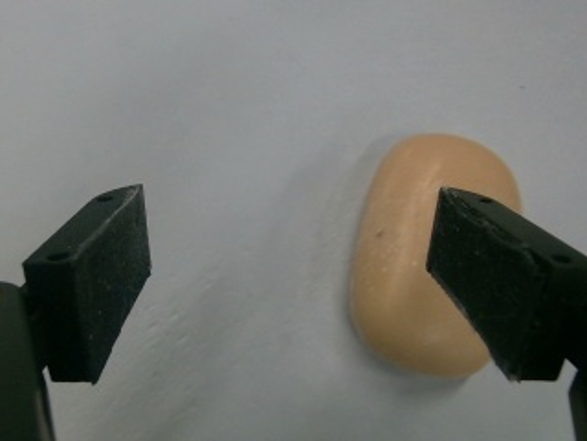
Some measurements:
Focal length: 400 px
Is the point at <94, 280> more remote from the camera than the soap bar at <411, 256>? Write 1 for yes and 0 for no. 0
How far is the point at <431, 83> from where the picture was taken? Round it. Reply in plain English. Somewhere near 8 in.
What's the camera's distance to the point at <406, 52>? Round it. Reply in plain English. About 8 in from the camera.
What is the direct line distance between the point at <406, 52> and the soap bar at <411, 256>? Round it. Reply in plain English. That's roughly 4 in.
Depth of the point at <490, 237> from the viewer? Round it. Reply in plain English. About 3 in from the camera.
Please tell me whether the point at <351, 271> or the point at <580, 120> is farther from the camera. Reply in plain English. The point at <580, 120> lies farther out.
